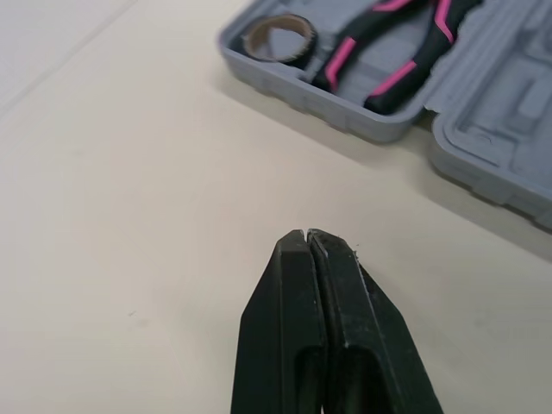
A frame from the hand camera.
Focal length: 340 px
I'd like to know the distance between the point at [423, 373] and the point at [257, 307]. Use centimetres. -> 3.1
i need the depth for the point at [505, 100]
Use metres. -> 0.158
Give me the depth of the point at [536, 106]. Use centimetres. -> 14.8
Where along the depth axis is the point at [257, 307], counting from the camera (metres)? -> 0.066
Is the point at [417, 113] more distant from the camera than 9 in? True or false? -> False.
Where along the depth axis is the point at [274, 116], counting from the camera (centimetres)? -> 18.4
